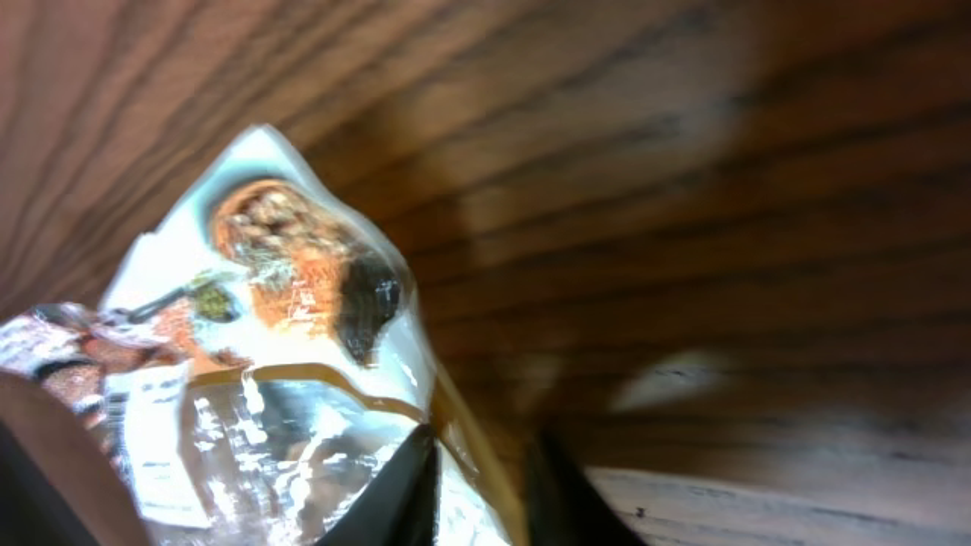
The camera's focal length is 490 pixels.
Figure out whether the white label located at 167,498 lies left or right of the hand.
left

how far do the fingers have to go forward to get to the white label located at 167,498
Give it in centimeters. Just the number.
3

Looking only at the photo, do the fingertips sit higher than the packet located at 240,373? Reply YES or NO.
NO

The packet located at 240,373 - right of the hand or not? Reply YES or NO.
NO

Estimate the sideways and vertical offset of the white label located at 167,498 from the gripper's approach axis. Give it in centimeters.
9 left, then 5 down

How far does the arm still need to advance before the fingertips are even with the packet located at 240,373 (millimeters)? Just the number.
20

